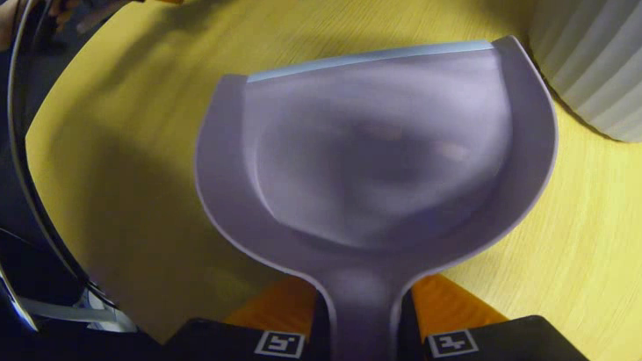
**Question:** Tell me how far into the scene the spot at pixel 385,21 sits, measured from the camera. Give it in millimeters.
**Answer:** Approximately 227 mm.

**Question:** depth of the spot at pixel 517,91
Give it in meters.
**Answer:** 0.128 m.

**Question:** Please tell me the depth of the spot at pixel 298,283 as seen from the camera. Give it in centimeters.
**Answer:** It's about 12.7 cm away.

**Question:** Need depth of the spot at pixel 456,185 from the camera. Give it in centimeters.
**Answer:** 14.6 cm or so.

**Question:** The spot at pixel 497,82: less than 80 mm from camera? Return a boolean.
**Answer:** False

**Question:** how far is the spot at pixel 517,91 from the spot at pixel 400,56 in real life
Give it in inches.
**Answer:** It comes to 3.1 in.

